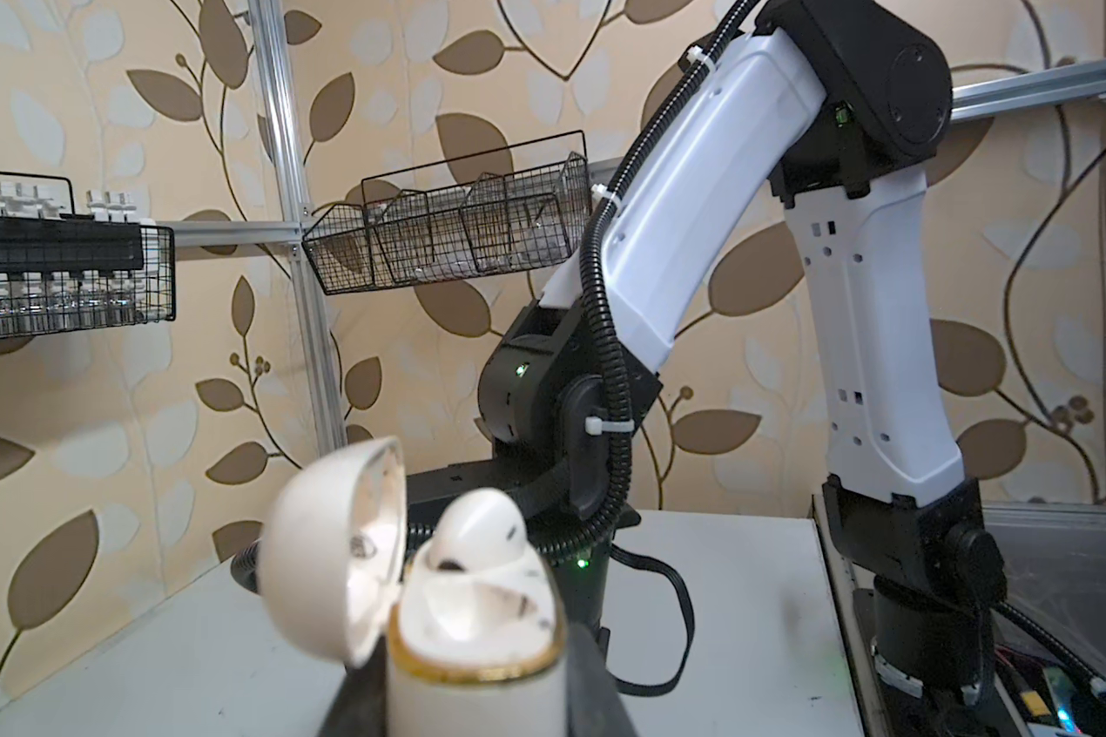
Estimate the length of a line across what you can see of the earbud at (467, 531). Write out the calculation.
True size ~ 1.3 cm
Edges: (430, 539), (522, 521)
Size in the image = sqrt((522 - 430)**2 + (539 - 521)**2) = 94 px
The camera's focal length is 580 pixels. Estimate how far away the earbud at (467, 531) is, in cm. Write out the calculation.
Depth = focal length * true size / size in the image = 580 * 1.3 / 94 = 8.0 cm
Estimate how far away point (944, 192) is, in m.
0.63
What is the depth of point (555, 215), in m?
0.75
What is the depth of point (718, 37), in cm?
32.2
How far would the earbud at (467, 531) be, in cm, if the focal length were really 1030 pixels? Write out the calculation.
Depth = focal length * true size / size in the image = 1030 * 1.3 / 94 = 14.2 cm
